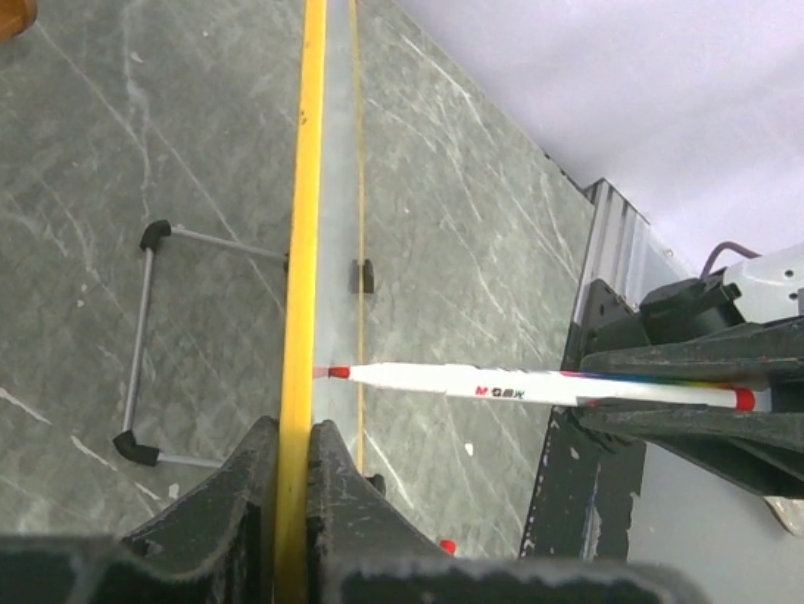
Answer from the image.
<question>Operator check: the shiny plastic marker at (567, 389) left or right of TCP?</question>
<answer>Should be right.</answer>
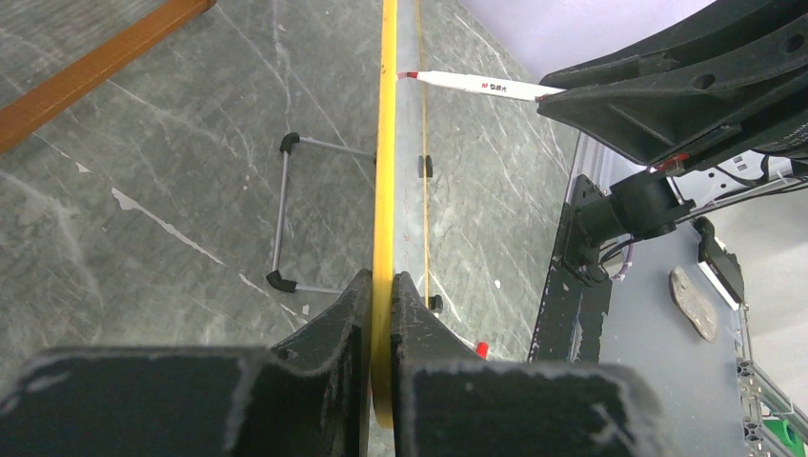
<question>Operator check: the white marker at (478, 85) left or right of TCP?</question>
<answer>Should be right.</answer>
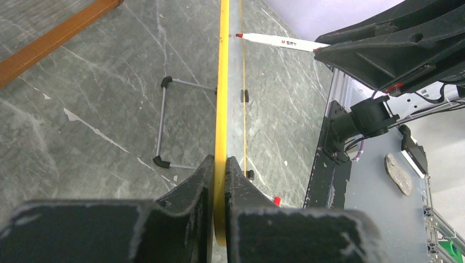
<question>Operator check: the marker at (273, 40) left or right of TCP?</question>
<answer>Should be right.</answer>
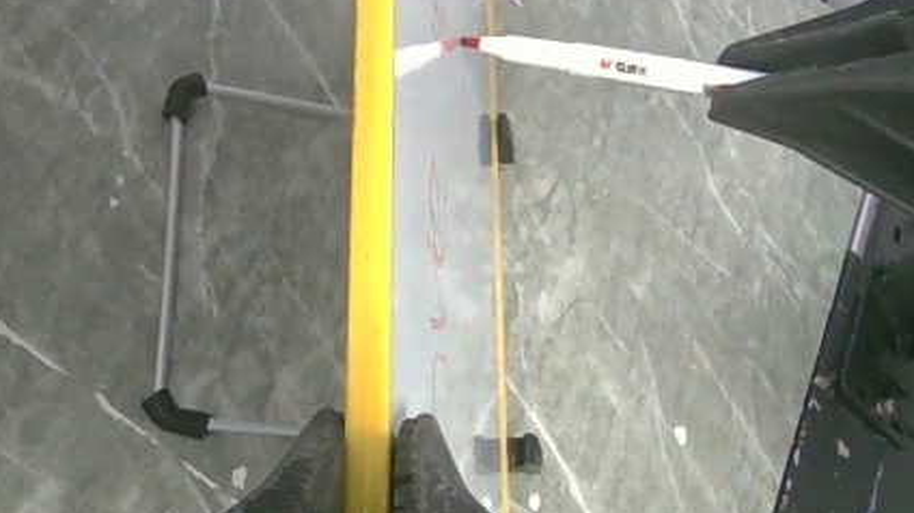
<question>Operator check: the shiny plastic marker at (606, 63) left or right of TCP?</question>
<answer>Should be right.</answer>
